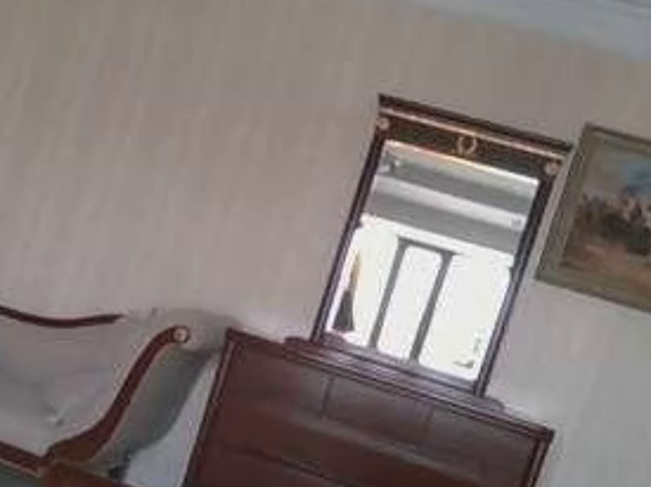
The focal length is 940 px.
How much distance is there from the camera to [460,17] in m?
3.76

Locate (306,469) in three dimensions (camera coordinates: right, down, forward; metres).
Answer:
(-0.064, 0.786, 3.179)

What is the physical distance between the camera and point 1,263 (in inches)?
151.57

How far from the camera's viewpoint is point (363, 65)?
12.404 ft

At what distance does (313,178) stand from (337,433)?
1072mm

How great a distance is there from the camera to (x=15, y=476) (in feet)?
11.56

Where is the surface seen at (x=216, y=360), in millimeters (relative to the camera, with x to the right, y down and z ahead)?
(-420, 455, 3564)

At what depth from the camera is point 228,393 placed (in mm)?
3240

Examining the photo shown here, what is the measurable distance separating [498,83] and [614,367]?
1157 mm

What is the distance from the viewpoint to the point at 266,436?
320.8 cm

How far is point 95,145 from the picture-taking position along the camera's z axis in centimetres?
386.4

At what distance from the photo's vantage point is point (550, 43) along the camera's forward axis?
371.4 cm

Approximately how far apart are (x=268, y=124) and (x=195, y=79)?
355 millimetres

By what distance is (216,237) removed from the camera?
377.0cm

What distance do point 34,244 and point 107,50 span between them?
2.784 feet

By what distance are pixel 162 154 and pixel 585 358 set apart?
183.7 centimetres

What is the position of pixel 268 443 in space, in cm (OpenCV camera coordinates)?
(-19.7, 70.1, 320.4)

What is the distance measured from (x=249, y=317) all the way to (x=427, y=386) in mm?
851
